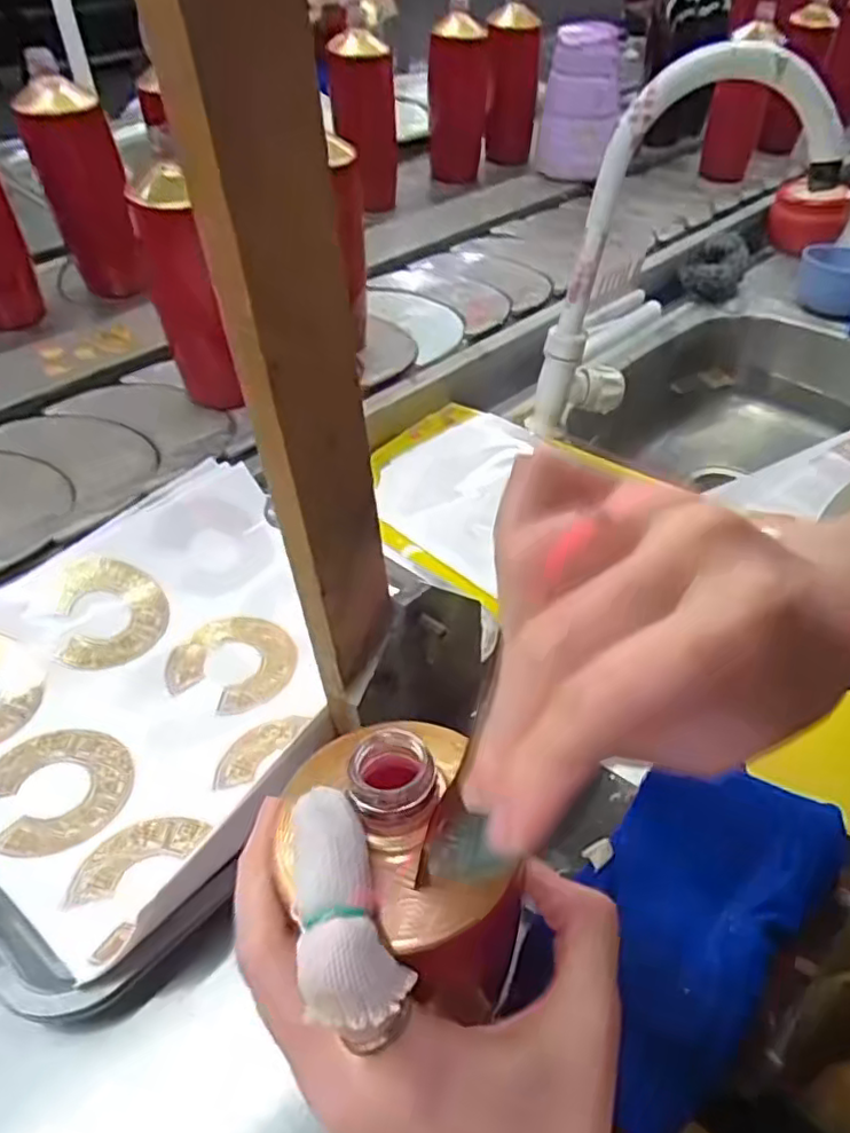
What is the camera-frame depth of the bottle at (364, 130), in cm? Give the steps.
Opposite edges: (357, 27), (369, 214)
Physical span across the view ≈ 24.4 cm
Span in the image = sqrt((369 - 357)^2 + (214 - 27)^2) = 187 px
Focal length ≈ 700 px
Depth = focal length * physical span / span in the image = 700 * 24.4 / 187 = 91.3 cm
